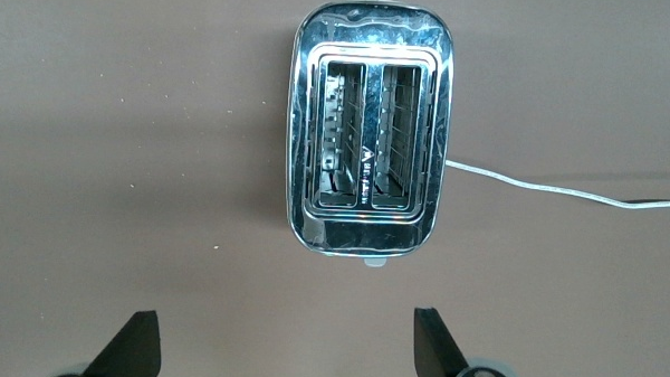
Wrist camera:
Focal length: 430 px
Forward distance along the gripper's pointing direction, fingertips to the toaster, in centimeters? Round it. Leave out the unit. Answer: 25
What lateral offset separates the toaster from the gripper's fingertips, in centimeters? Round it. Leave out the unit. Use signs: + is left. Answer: -6
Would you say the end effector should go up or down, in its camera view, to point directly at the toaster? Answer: up
